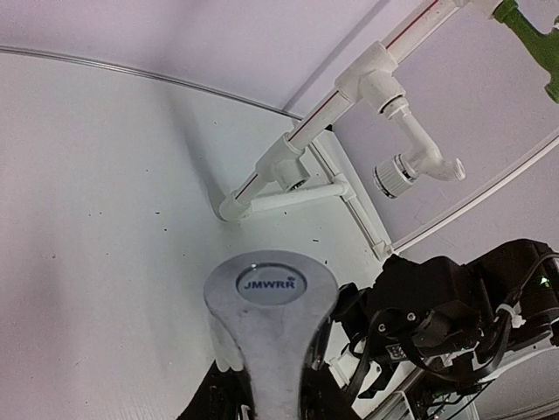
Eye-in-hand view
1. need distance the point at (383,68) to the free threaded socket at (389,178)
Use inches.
about 4.1 inches
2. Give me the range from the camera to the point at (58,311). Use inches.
about 9.4 inches
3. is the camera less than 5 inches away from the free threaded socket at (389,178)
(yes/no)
no
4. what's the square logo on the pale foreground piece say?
The logo's oval, not square; it says JMWRR.
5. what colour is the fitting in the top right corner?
Green.
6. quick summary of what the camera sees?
White plastic piping with tap fittings against pale panels, a pale piece with an oval logo in the foreground, and dark robot hardware at the right.
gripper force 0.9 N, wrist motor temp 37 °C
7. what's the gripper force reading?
0.9 N
